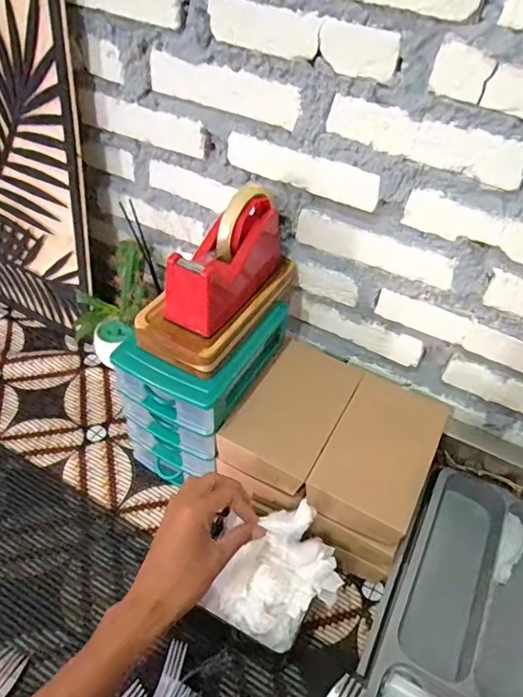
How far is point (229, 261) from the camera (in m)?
0.517
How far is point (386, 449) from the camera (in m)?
0.549
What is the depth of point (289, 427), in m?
0.580
